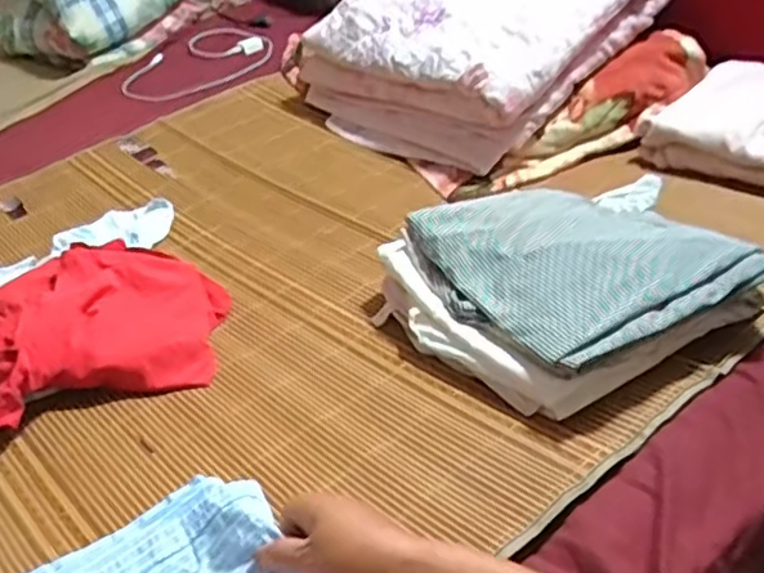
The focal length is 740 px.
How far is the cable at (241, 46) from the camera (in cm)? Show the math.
Endpoints: (131, 99), (262, 35)
True span ≈ 29.5 cm
Span in pixels = √((262 - 131)² + (99 - 35)²) = 146 px
Distance = focal length × true span / span in pixels = 740 × 29.5 / 146 = 149.5 cm
